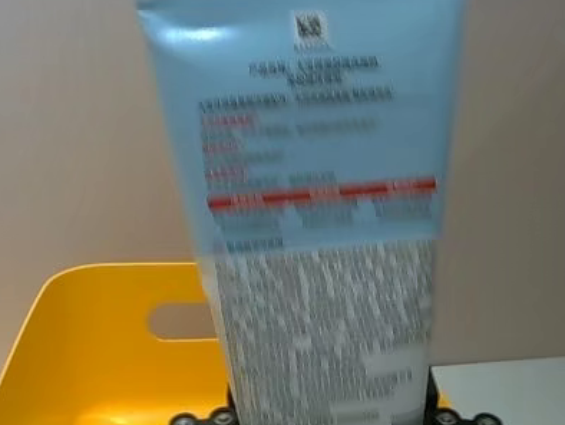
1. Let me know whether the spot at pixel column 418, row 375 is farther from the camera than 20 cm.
No
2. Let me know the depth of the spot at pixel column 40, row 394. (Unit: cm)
31.2
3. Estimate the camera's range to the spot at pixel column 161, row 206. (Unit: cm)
40.1
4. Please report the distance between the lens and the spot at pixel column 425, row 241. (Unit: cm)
11.4
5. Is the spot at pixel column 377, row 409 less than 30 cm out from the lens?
Yes
